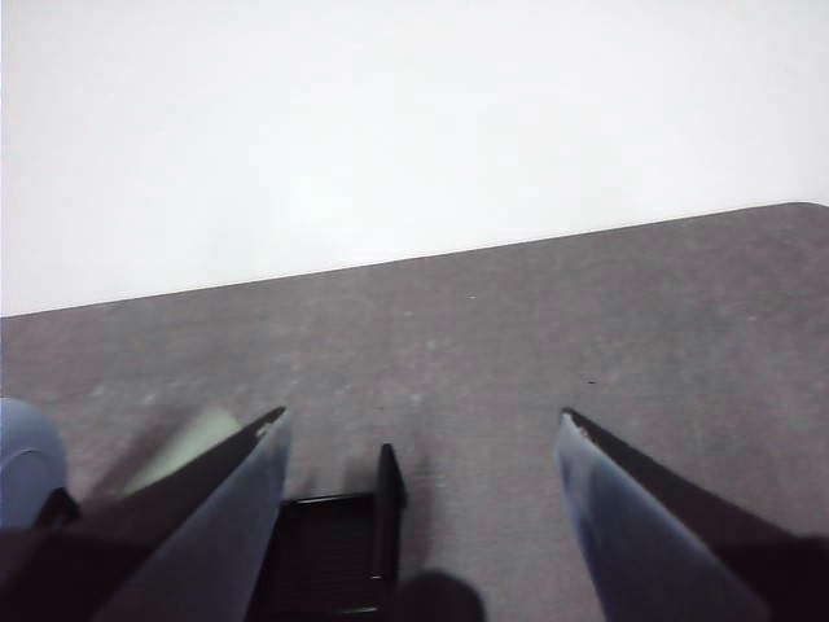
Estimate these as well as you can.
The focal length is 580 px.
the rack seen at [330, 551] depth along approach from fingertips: 28.2 cm
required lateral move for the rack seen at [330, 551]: left
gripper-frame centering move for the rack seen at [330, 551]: 8.0 cm left; 30.7 cm down
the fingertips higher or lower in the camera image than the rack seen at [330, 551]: higher
